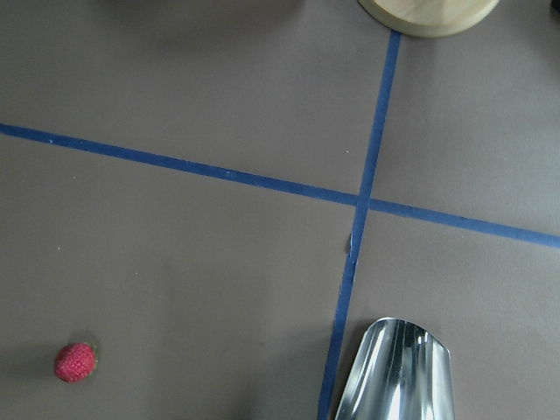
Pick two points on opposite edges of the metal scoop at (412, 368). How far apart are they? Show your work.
Real size ~ 8.3 cm
Edges: (352, 368), (450, 368)
Size in the image = 450 - 352 = 98 px
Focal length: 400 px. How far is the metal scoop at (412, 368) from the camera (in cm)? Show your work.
Distance = focal length * real size / size in the image = 400 * 8.3 / 98 = 33.9 cm
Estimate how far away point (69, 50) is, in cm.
37.3
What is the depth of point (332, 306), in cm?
35.1
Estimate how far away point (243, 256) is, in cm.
35.6
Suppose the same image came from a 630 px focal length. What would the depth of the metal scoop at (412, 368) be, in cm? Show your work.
Distance = focal length * real size / size in the image = 630 * 8.3 / 98 = 53.4 cm
